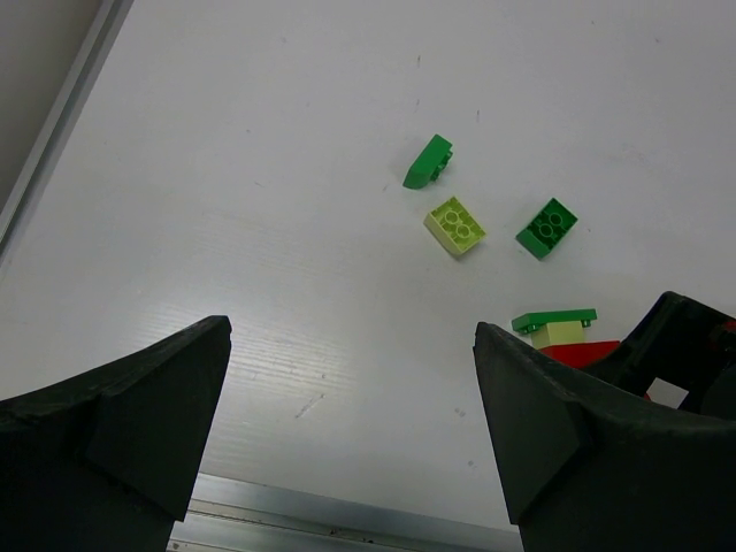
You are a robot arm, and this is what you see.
what's the side-to-side gap from the fingers to the pale yellow-green lego @ 451,223
Use cm. Roughly is fine.

Right 8 centimetres.

